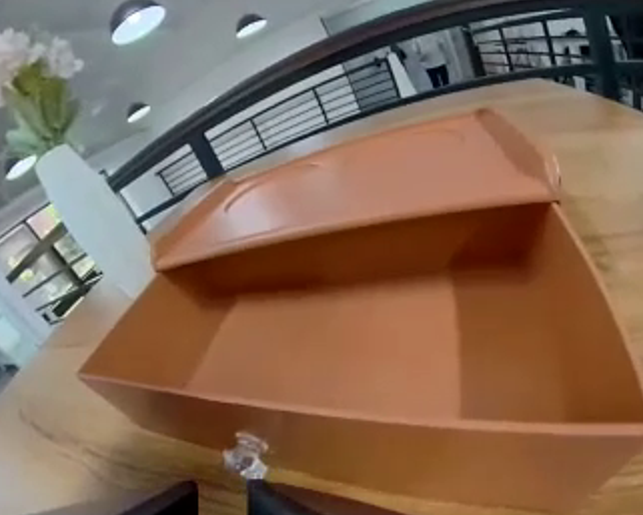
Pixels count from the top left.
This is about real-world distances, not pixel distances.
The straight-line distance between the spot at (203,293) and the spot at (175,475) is 140 mm.
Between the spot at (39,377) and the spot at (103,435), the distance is 253 mm.
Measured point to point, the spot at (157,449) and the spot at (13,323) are 2858 mm apart.
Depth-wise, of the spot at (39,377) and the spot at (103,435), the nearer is the spot at (103,435).
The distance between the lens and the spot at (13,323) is 1631 mm.
